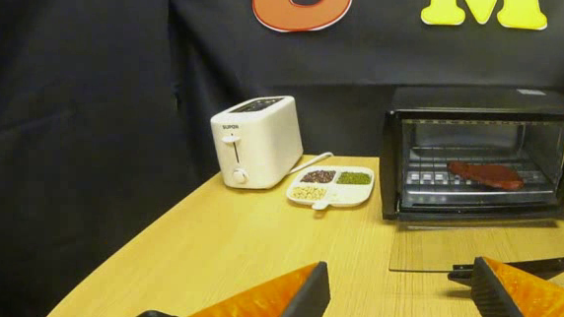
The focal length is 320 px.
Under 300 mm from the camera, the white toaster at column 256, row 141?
No.
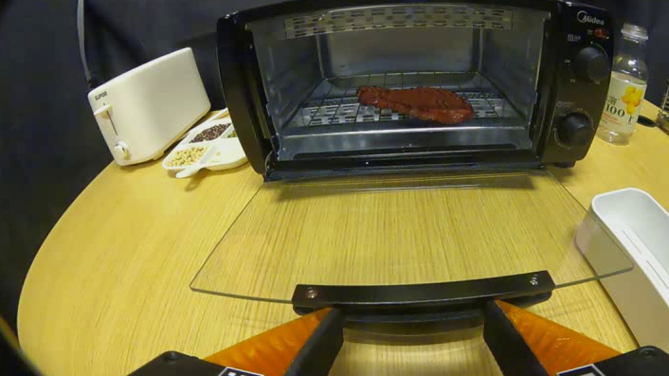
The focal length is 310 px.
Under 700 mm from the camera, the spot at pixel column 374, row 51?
Yes.
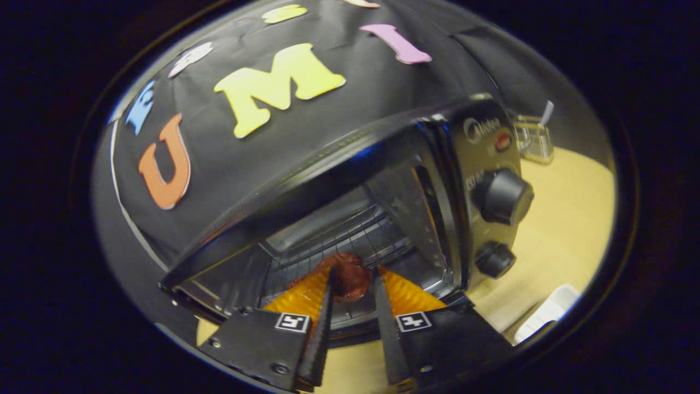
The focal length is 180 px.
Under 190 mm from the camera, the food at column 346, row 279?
Yes.
